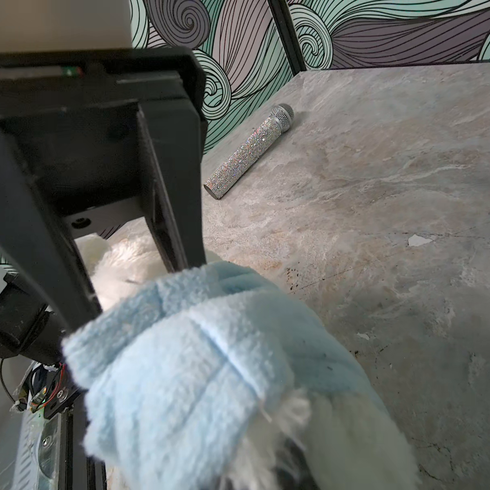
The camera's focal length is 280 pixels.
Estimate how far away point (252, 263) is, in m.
0.382
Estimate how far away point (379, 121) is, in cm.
44.3
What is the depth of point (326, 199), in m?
0.390
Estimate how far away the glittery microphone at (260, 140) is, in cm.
53.6
